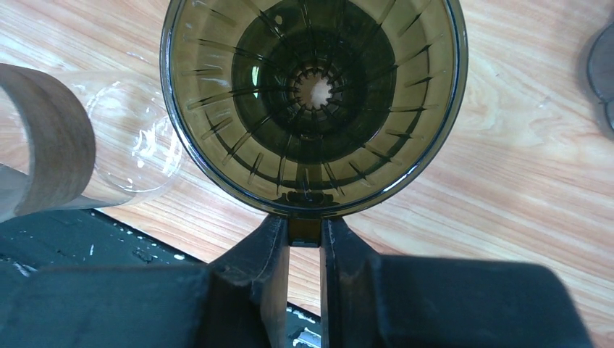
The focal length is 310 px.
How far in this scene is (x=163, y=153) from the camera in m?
0.219

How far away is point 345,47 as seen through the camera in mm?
153

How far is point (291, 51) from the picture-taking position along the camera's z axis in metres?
0.159

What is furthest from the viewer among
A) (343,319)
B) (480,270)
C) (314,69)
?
(314,69)

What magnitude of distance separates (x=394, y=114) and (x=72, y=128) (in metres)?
0.137

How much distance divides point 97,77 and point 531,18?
0.282m

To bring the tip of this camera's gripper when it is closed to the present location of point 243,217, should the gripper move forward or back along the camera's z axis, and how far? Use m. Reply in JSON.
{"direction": "forward", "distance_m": 0.069}

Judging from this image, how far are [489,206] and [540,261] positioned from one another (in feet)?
0.156

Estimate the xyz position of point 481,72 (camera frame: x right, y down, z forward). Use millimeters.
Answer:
(107, -60, 185)

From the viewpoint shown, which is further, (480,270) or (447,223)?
(447,223)

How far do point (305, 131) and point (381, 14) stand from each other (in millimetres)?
71

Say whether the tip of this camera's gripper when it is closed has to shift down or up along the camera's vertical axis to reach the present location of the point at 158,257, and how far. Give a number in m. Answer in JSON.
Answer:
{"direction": "down", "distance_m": 0.046}

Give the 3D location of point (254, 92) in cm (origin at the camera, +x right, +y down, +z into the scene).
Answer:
(-2.4, -3.9, 15.1)

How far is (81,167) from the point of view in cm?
13.5

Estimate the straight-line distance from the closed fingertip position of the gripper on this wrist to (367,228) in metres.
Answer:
0.078

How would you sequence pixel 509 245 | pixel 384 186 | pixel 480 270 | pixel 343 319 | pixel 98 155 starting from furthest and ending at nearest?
1. pixel 98 155
2. pixel 509 245
3. pixel 384 186
4. pixel 343 319
5. pixel 480 270

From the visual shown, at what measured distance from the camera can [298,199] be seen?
11.9 cm

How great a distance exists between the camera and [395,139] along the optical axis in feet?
0.413

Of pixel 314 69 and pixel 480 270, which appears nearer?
pixel 480 270

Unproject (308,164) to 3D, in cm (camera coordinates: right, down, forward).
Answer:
(0.2, -0.3, 14.4)

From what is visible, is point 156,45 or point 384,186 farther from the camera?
point 156,45

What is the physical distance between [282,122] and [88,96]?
156 mm

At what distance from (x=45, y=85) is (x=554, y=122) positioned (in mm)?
263

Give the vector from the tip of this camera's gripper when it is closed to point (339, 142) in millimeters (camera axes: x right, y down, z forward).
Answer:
(24, -33, 7)

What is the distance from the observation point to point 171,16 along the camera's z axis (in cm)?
10.5

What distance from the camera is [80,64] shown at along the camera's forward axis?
21.9cm

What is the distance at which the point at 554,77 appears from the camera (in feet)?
0.590
